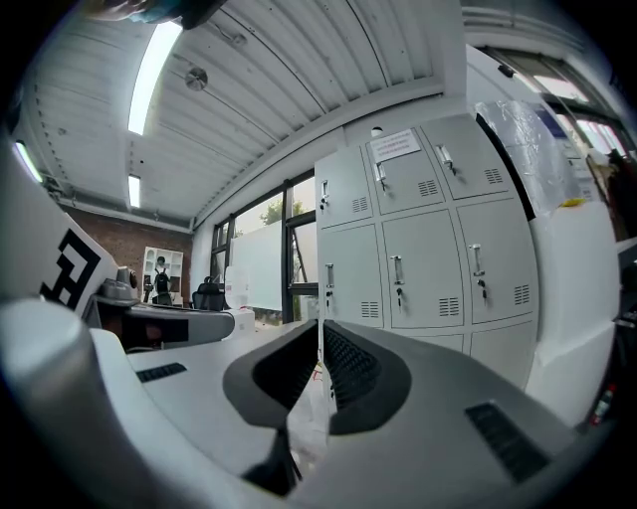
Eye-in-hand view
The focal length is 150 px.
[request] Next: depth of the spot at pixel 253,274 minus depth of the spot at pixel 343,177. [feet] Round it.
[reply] The depth gap between the spot at pixel 343,177 and the farther spot at pixel 253,274 is 5 feet.
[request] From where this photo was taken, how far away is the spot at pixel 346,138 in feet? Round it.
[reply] In camera coordinates, the spot at pixel 346,138 has a depth of 4 feet.
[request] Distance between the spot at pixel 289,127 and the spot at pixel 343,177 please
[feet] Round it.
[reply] Straight-line distance, the spot at pixel 289,127 to the spot at pixel 343,177: 5 feet.
